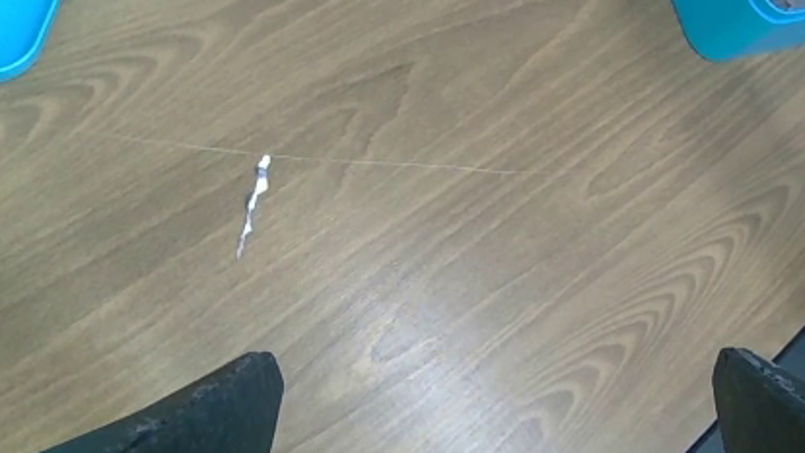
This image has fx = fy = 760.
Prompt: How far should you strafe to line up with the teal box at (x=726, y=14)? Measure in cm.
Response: 13.5 right

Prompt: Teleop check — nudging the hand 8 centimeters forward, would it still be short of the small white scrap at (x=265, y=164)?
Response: yes

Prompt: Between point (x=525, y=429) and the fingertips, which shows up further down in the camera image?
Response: point (x=525, y=429)

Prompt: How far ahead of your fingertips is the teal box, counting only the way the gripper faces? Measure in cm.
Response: 32.3

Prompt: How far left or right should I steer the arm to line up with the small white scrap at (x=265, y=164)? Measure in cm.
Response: 10.5 left

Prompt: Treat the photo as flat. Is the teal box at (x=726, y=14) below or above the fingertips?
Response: above

